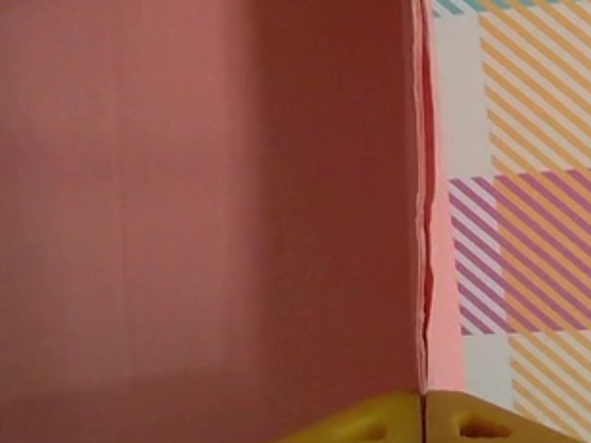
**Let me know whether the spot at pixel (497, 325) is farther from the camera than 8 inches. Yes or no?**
yes

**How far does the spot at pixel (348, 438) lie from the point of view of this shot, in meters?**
I'd say 0.082 meters.

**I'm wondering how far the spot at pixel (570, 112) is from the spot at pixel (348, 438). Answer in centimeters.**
I'd say 32.9 centimeters.

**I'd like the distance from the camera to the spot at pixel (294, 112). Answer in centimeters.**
It's roughly 16.0 centimeters from the lens.

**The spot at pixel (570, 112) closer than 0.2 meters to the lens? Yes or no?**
no

